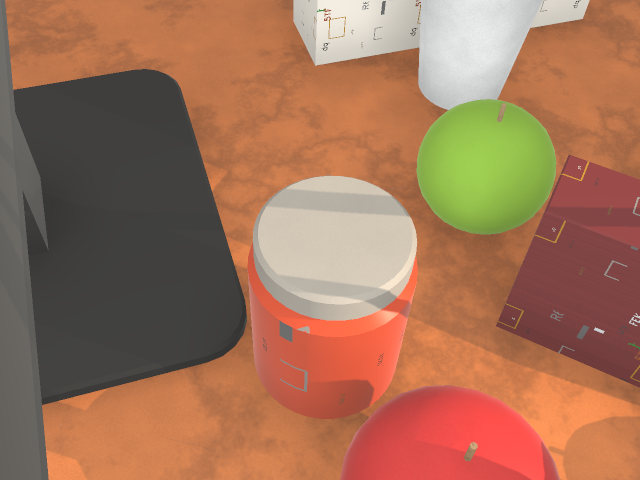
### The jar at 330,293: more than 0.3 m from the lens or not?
No

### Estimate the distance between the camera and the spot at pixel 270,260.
0.269 m

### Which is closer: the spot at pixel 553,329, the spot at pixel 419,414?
The spot at pixel 419,414

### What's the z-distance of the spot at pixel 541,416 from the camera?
0.340 m

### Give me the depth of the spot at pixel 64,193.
0.402 m

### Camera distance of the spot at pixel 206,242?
0.384 m

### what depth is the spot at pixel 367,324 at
0.274 m

